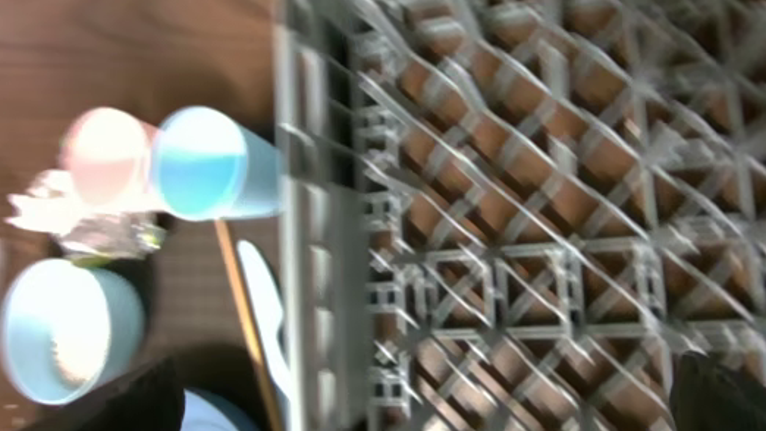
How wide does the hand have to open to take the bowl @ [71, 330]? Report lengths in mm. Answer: 119 mm.
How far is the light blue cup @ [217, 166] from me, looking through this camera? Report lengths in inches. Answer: 14.4 in.
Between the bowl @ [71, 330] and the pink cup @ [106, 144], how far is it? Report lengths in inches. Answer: 7.6 in.
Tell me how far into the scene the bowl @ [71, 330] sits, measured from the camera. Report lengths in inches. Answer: 17.0 in.
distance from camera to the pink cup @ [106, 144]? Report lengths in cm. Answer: 35.8 cm.
